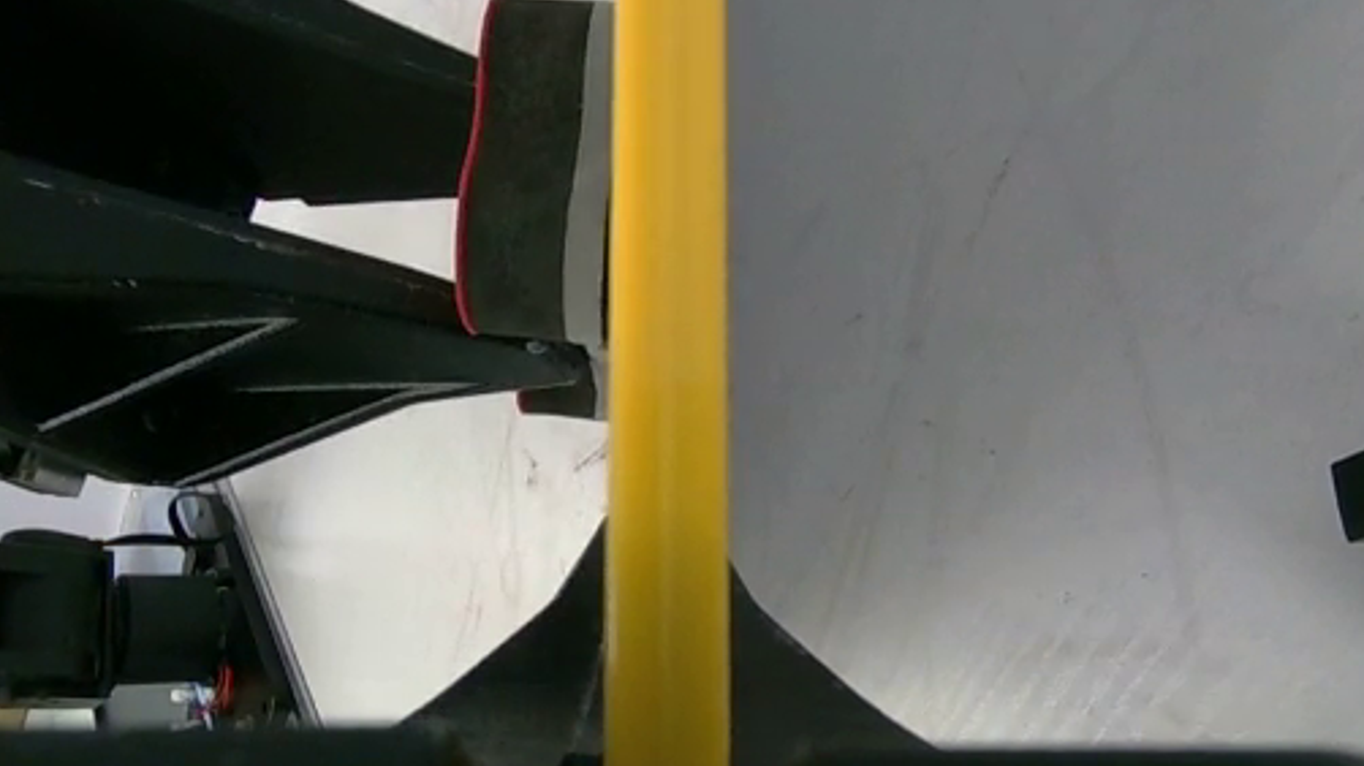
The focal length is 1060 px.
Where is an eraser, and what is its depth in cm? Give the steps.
Pixel: (533, 161)
Opposite edges: (529, 339), (540, 2)
Size in pixels = √((540 - 529)² + (339 - 2)²) = 337 px
Real size ≈ 4.0 cm
Depth = focal length · real size / size in pixels = 1060 · 4.0 / 337 = 12.6 cm
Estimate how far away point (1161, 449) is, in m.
0.208
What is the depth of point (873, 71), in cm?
27.9
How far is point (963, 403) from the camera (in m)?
0.247
